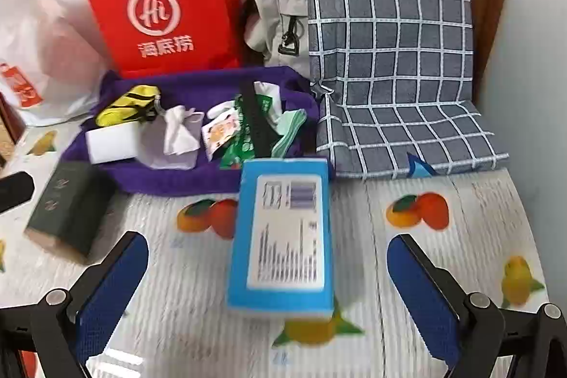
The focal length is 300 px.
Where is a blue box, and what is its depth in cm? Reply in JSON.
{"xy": [287, 234], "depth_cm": 25.9}
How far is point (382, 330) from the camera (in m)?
0.238
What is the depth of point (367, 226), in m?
0.314
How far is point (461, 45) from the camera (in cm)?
36.8
